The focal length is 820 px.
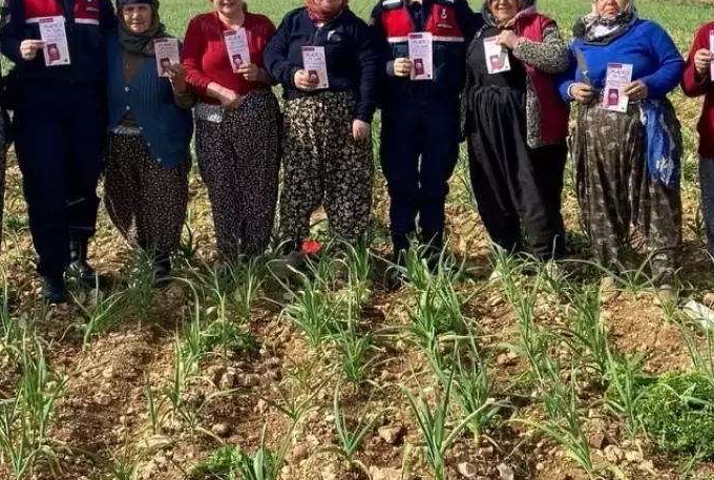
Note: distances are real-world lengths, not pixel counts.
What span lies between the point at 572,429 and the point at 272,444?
1.23 m

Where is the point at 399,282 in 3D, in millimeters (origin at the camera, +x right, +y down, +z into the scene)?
(256, 248, 4966)

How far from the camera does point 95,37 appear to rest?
462 centimetres

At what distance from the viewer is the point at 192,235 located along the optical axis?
20.0ft

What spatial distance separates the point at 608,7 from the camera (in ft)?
14.4

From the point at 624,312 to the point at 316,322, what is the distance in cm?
171

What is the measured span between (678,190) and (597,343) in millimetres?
1249

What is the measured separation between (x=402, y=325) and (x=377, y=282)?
3.42 feet

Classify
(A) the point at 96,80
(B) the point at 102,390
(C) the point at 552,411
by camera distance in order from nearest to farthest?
(C) the point at 552,411 → (B) the point at 102,390 → (A) the point at 96,80

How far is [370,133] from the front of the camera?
4.86 meters

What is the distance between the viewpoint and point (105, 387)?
3.89 meters

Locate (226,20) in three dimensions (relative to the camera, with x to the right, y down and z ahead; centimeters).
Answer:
(-77, -130, 480)

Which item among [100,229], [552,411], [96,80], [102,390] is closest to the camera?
[552,411]

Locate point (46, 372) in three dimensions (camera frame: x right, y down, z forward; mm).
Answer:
(-1337, 567, 3587)

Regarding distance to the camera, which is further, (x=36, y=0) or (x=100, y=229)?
(x=100, y=229)

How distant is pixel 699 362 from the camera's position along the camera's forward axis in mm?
3402

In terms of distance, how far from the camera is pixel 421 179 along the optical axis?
5065mm

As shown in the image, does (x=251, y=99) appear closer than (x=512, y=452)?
No

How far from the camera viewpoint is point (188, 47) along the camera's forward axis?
4.85 meters

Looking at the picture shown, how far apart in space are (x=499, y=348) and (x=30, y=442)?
82.3 inches

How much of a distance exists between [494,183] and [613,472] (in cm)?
220

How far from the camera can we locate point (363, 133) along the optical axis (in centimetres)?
481

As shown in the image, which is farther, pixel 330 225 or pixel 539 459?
pixel 330 225
